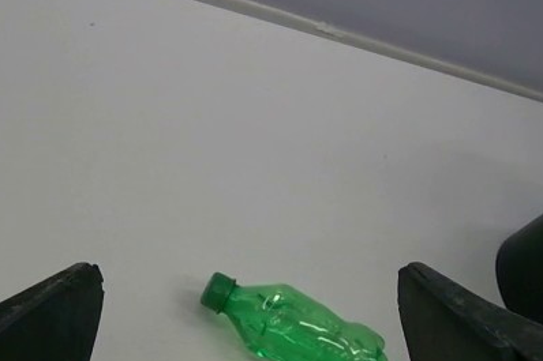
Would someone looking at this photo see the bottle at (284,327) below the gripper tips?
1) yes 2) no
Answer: 1
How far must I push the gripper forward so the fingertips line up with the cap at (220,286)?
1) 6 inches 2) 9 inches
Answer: 1
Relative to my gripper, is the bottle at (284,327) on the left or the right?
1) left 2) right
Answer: 2
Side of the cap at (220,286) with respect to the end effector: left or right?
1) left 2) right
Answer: 1
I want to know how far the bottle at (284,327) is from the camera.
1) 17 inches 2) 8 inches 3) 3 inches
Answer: 1
